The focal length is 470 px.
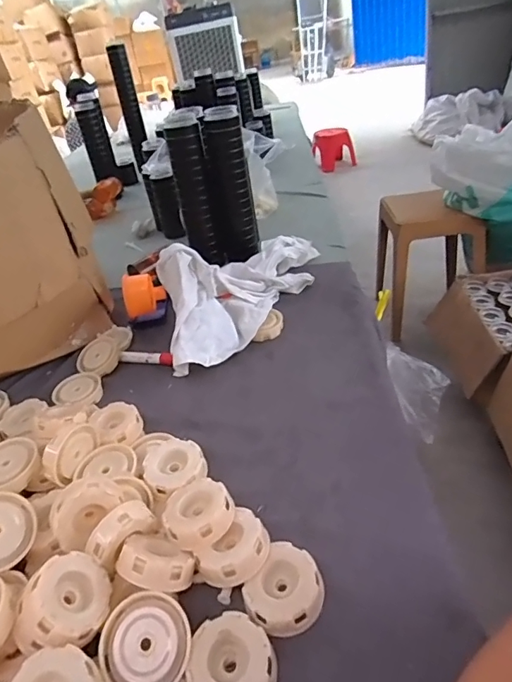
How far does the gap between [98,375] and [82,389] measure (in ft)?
0.119

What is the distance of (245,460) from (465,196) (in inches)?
46.48

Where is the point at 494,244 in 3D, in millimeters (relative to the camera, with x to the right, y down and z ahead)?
(739, -308, 1462)

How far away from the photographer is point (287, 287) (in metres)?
0.802

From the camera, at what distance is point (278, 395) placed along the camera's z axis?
2.026 ft

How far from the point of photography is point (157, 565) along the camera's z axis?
0.407m

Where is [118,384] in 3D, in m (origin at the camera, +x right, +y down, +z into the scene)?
(-0.201, 0.060, 0.675)

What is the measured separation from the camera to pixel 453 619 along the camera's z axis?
15.41 inches

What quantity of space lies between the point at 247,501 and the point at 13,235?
1.448ft

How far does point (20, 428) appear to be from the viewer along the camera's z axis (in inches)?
24.39

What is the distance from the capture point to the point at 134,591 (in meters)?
0.402

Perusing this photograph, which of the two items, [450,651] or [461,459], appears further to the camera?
[461,459]

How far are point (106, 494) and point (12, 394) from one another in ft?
1.110

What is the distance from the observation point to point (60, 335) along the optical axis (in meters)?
0.725

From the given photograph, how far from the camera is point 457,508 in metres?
1.110

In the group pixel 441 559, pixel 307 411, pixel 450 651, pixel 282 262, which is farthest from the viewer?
pixel 282 262

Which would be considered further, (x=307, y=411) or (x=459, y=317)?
(x=459, y=317)

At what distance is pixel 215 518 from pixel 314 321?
1.225 feet

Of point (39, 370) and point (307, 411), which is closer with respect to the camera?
point (307, 411)

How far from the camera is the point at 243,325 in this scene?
2.356 feet

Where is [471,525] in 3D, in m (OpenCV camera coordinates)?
(0.460, 0.391, 1.073)

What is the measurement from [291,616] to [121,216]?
1106 millimetres

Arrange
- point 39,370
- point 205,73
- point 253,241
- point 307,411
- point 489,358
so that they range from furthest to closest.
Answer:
point 205,73, point 489,358, point 253,241, point 39,370, point 307,411
